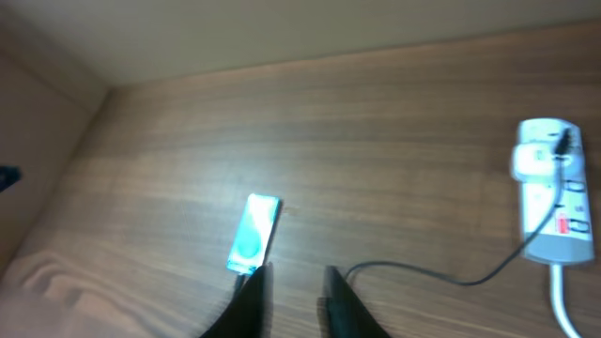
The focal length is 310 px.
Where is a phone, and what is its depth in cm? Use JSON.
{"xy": [261, 209], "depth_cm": 58.0}
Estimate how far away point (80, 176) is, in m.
0.873
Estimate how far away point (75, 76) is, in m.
0.946
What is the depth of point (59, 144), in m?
0.912
